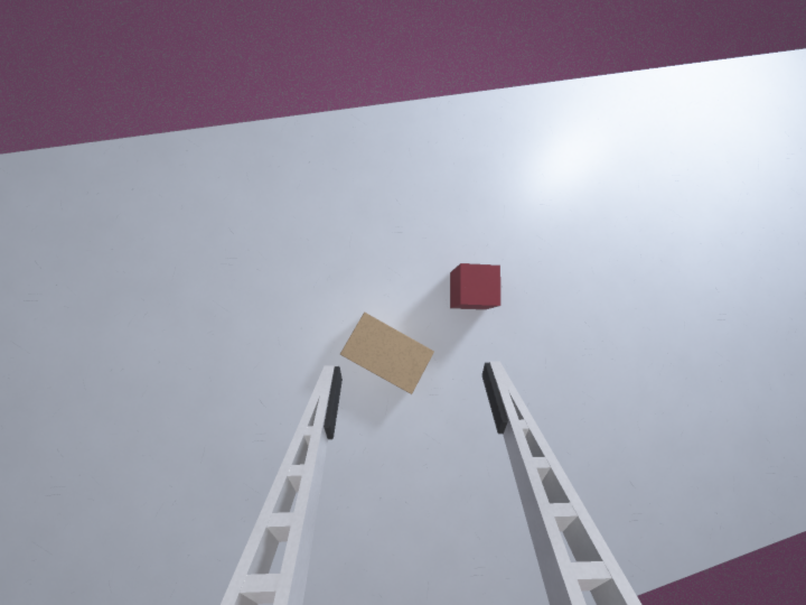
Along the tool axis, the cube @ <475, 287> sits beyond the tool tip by 14.6 cm.
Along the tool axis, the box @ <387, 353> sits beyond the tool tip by 11.1 cm.
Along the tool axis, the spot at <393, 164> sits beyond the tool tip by 26.9 cm.
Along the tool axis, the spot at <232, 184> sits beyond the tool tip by 23.9 cm.
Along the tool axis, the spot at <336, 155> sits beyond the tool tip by 27.1 cm.
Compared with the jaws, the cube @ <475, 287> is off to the right.
